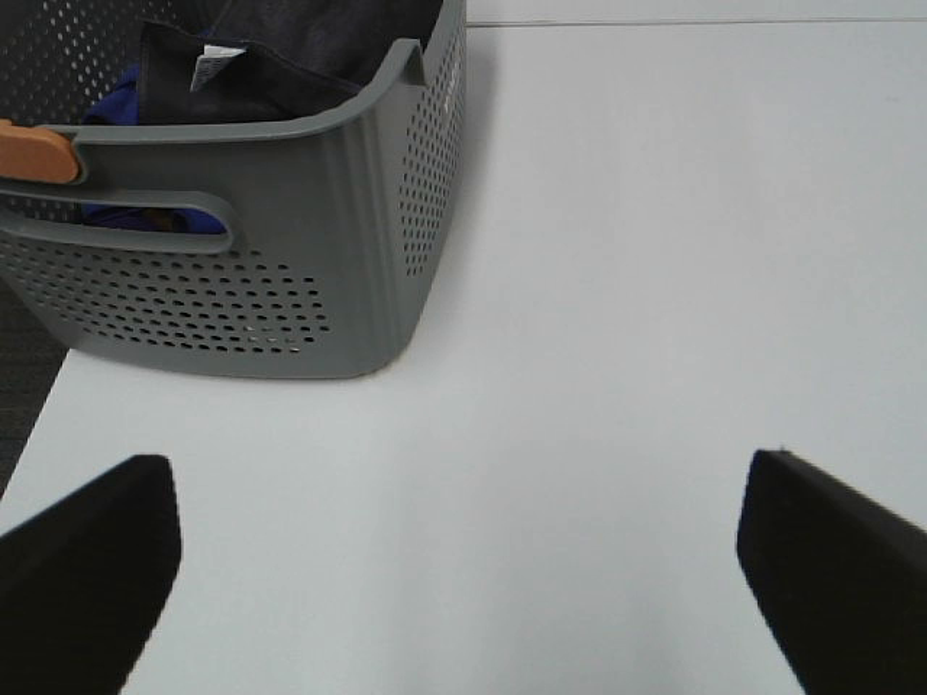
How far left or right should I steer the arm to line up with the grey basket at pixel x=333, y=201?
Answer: Left: 5.2 cm
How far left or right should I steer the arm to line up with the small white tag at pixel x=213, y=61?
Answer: Left: 14.1 cm
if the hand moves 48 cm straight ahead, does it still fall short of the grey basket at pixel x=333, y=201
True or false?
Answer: False
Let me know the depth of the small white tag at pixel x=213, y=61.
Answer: 42.6 cm
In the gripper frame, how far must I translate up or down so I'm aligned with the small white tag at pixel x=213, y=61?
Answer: Up: 6.2 cm
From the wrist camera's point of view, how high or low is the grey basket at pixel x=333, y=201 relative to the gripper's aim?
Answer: Up: 0.9 cm
